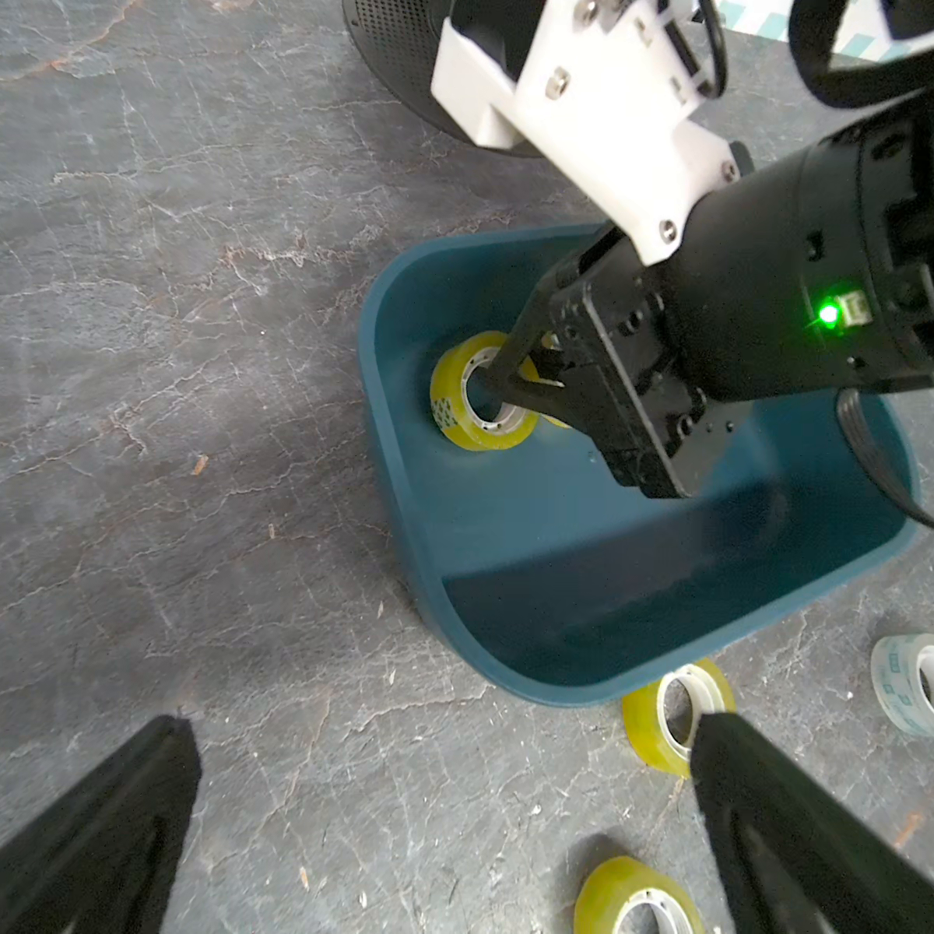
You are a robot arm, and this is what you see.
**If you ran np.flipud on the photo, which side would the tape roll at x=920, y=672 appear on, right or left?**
Right

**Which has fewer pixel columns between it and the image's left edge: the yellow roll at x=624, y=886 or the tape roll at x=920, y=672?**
The yellow roll

